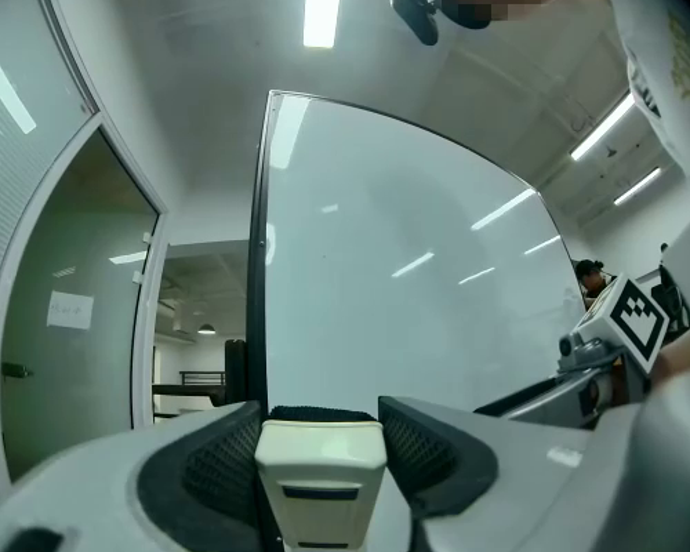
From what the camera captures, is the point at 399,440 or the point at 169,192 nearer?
the point at 399,440

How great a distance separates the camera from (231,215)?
65.37 inches

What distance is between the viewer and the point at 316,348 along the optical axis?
0.21 m

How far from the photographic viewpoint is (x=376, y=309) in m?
0.25

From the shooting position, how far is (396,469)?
6.6 centimetres

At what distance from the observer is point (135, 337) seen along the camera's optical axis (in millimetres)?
959

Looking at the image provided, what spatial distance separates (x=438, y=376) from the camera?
246mm

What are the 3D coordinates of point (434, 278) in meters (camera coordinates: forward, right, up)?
(0.308, 0.133, -0.001)

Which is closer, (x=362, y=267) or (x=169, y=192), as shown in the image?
(x=362, y=267)

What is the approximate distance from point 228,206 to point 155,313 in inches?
44.25

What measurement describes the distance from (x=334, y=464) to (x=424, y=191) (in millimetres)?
440

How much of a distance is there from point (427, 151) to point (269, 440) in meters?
0.61

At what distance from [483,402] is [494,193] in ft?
1.83

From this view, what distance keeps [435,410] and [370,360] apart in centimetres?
16.5

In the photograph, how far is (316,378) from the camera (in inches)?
7.71

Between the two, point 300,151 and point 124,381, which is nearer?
point 300,151

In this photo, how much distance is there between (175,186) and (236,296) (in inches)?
92.01

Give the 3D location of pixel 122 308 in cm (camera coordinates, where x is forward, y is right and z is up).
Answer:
(90.5, -145.9, -17.1)

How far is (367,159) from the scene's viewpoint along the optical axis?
37.8 centimetres

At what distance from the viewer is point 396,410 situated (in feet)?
0.24

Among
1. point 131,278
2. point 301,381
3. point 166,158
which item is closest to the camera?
point 301,381

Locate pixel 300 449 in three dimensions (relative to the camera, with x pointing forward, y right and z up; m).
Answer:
(0.058, -0.014, -0.062)

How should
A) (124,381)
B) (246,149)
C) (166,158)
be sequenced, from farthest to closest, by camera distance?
1. (246,149)
2. (166,158)
3. (124,381)
